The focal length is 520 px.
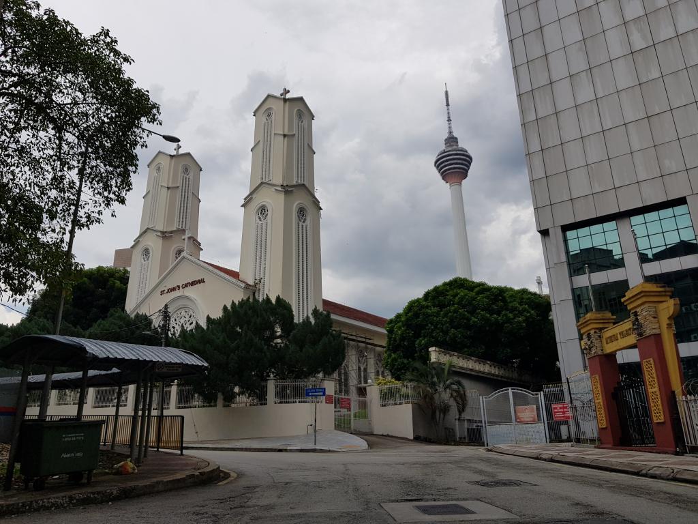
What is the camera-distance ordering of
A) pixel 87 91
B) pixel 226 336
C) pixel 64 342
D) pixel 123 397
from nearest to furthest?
pixel 64 342 < pixel 87 91 < pixel 226 336 < pixel 123 397

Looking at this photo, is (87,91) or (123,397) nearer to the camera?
(87,91)

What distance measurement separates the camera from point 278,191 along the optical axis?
35969 mm

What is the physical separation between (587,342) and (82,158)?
44.5ft

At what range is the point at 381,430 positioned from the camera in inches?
1014

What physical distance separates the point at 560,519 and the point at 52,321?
128 feet

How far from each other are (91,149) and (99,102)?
1043mm

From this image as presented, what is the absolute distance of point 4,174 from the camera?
33.0ft

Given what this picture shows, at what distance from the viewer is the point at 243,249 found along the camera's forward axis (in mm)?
36312

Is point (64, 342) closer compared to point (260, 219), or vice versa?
point (64, 342)

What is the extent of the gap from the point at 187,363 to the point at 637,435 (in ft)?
36.9

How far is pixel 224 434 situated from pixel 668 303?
1908 centimetres

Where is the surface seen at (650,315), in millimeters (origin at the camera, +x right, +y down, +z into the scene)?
(6538, 1160, 11273)

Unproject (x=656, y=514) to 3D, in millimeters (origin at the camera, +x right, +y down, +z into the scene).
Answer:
(2802, 2305, 4746)

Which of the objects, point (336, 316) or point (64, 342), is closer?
point (64, 342)

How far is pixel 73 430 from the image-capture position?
287 inches

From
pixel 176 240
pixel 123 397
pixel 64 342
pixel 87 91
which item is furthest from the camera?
pixel 176 240

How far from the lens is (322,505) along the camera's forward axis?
18.5 ft

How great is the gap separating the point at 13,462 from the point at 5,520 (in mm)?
1607

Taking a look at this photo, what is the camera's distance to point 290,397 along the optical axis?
76.6 feet

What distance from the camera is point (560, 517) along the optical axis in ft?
15.3

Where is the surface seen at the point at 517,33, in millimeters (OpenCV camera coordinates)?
(11196, -15194, 34656)

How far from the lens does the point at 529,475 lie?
822cm
